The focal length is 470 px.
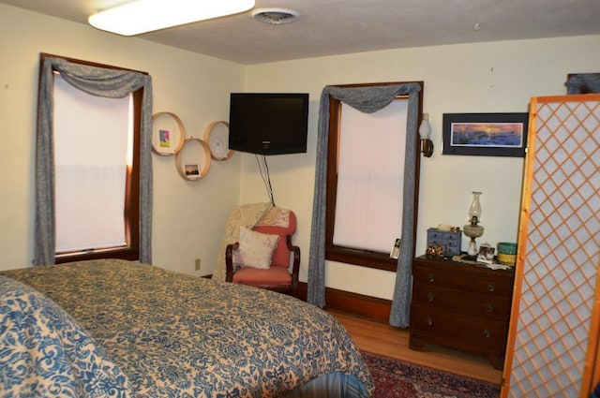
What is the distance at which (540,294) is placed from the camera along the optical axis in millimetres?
2775

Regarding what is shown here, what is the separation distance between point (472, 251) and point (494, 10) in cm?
185

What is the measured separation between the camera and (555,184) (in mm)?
2715

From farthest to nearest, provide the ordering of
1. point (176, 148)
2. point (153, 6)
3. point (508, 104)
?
point (176, 148), point (508, 104), point (153, 6)

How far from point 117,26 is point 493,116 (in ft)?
9.76

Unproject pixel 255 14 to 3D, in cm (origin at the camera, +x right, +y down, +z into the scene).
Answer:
(-31, -129, 332)

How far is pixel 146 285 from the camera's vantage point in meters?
2.68

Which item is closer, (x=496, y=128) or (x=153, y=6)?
(x=153, y=6)

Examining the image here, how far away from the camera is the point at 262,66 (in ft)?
17.2

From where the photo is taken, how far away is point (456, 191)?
161 inches

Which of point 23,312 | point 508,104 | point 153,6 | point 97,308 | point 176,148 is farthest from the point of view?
point 176,148

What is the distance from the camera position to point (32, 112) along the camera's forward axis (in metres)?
3.61

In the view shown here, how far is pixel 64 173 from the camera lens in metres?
3.89

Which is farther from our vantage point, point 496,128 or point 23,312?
point 496,128

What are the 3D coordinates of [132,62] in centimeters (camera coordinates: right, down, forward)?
(-149, -122, 422)

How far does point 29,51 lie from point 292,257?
9.74 ft

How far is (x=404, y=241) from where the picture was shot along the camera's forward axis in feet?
13.9

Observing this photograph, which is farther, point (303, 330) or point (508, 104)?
point (508, 104)

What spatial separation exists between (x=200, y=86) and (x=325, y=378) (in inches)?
136

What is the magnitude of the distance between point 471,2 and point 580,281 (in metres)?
1.77

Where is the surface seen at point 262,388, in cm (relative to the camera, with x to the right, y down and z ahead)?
(-15, 78, 194)

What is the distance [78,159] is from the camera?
3.98 m

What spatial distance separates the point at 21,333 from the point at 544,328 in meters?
2.68
